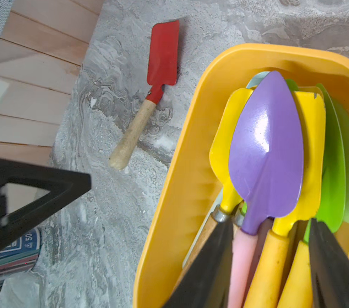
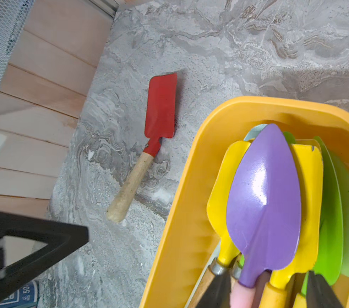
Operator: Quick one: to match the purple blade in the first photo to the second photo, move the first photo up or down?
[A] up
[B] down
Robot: B
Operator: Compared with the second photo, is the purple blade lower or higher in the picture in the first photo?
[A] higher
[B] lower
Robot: A
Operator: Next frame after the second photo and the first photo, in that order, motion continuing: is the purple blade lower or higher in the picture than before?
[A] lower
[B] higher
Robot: B
